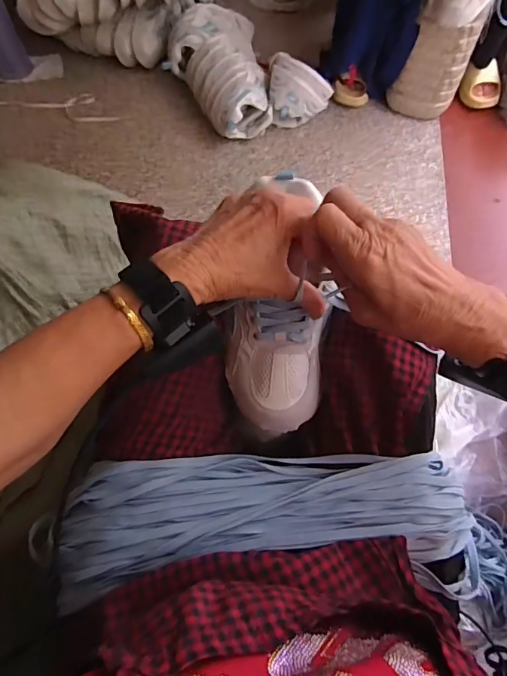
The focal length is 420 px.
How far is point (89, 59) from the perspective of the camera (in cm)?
130.3

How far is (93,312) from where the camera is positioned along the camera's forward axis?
281mm

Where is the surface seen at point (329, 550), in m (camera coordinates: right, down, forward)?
(0.059, 0.165, 0.319)

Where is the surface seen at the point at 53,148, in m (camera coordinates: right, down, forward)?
(-0.521, -0.494, 1.158)

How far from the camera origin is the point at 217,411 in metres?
0.423

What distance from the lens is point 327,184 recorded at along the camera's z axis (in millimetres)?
1054

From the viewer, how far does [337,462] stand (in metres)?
0.372

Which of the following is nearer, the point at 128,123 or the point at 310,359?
the point at 310,359

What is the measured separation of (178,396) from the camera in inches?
15.77

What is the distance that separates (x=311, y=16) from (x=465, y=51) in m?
0.596

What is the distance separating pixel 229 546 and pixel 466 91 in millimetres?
1300

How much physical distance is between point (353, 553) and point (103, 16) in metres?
1.347

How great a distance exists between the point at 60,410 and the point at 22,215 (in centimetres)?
53.5

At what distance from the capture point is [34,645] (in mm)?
498

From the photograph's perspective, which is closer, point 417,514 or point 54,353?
point 54,353

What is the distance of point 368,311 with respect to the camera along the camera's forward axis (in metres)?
0.302

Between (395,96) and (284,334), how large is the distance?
1040mm

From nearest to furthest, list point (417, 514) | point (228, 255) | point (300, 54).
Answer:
1. point (228, 255)
2. point (417, 514)
3. point (300, 54)

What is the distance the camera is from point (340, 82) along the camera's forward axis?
3.829 feet

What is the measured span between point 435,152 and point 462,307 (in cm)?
98.7

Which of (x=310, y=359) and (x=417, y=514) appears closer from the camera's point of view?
(x=417, y=514)

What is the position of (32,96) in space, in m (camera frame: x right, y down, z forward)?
(-0.641, -0.701, 1.294)

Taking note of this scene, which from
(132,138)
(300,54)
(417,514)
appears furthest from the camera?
(300,54)
